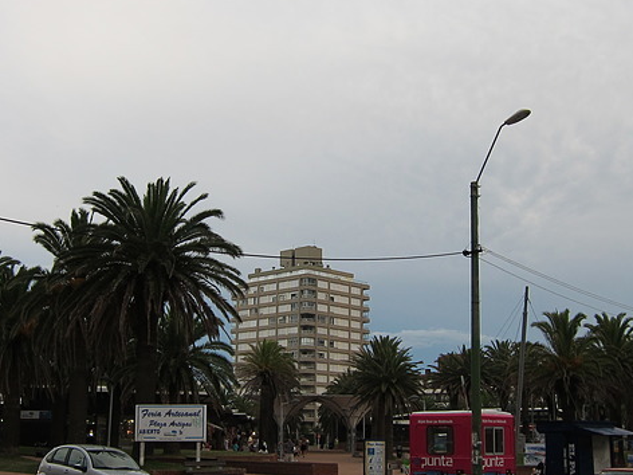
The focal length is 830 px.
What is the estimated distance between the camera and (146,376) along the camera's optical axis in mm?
33612

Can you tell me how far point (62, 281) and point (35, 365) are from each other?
782cm

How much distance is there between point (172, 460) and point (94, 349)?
7267mm

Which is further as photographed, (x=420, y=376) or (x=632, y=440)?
(x=420, y=376)

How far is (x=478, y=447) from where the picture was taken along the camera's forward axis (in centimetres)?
2105

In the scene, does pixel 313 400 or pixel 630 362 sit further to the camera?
pixel 313 400

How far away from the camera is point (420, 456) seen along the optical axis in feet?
87.6

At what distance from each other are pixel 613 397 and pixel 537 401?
669cm

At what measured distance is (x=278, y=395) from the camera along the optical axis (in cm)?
6141

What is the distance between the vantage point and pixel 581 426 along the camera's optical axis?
2756 cm

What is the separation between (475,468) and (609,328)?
35049 mm

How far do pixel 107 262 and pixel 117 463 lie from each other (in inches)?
529

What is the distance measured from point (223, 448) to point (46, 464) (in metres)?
49.8

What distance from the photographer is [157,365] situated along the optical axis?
47429 mm

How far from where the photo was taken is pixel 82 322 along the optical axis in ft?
110

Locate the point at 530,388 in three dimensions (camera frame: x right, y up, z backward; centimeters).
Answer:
(1313, -929, -5116)

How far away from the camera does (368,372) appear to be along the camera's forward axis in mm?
63003

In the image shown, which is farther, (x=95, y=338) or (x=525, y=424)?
(x=525, y=424)

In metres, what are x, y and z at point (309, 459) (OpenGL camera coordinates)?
(-0.54, -16.20, -60.23)

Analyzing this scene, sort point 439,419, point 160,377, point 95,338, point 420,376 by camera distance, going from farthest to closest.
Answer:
point 420,376, point 160,377, point 95,338, point 439,419

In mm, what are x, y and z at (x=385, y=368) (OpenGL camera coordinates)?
(5138, -9772, -61918)

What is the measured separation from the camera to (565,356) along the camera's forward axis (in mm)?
48849

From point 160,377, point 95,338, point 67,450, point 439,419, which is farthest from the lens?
point 160,377
